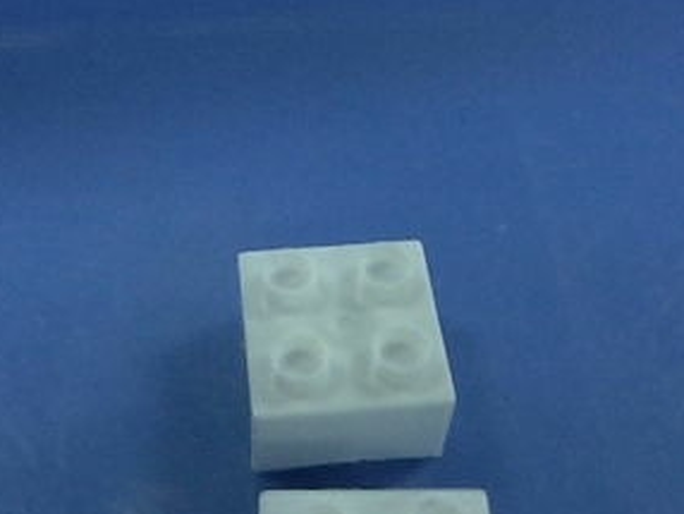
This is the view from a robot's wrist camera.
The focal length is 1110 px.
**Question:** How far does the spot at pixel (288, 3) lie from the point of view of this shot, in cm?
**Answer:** About 25.7 centimeters from the camera.

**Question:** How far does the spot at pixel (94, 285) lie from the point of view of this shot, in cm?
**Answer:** About 20.7 centimeters from the camera.

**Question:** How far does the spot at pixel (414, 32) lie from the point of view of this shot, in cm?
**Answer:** About 25.3 centimeters from the camera.

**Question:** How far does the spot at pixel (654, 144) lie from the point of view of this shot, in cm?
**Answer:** About 23.7 centimeters from the camera.

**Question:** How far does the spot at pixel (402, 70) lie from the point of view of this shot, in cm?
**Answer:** About 24.6 centimeters from the camera.

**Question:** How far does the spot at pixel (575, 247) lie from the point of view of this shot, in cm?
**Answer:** About 21.9 centimeters from the camera.

